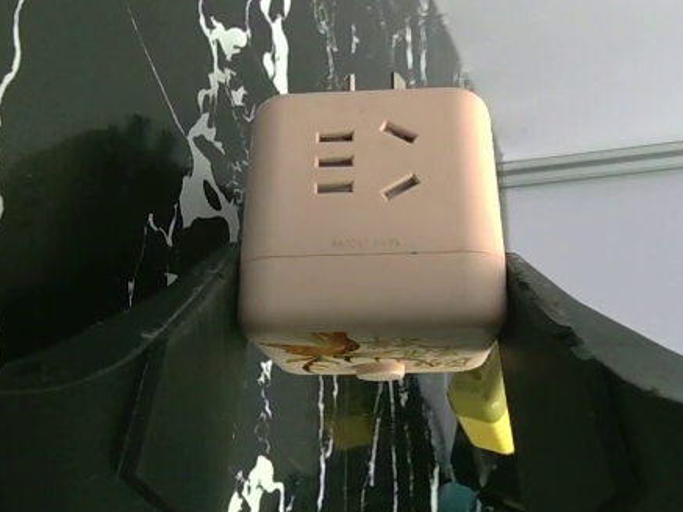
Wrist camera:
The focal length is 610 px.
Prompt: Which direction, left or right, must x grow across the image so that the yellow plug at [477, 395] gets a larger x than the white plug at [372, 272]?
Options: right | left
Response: right

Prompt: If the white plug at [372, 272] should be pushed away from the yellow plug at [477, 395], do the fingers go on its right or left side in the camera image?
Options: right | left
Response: right

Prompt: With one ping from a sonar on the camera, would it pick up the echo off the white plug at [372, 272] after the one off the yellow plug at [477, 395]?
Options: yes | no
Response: no

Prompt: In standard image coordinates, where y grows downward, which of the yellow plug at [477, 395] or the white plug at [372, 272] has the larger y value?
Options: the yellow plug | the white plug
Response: the yellow plug

